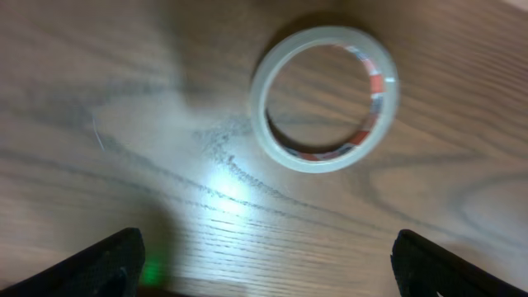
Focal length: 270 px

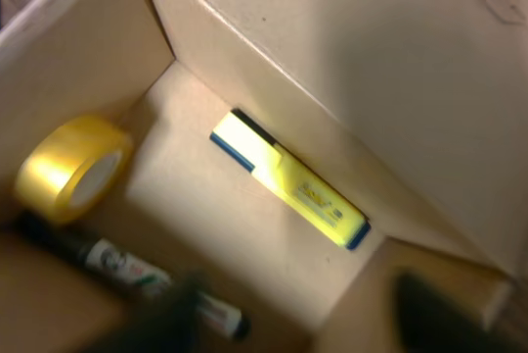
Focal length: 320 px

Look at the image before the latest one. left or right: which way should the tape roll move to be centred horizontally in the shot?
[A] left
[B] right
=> [A]
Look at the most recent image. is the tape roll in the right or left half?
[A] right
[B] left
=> [B]
